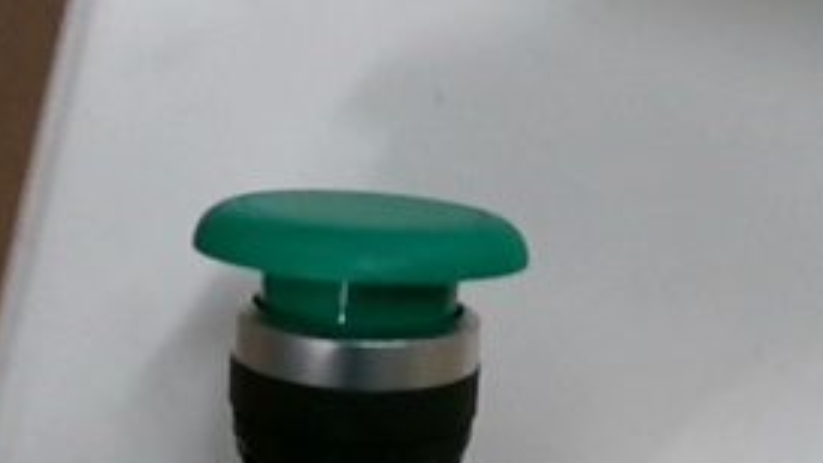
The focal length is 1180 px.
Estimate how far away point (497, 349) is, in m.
0.197
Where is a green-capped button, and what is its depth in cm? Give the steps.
Position in the image: (361, 264)
Endpoints: (237, 264), (524, 264)
Span in pixels = 524 − 237 = 287 px
Physical span ≈ 3.3 cm
Distance from the camera = focal length × physical span ÷ span in pixels = 1180 × 3.3 ÷ 287 = 13.6 cm
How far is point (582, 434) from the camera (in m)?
0.202
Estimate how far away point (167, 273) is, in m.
0.186
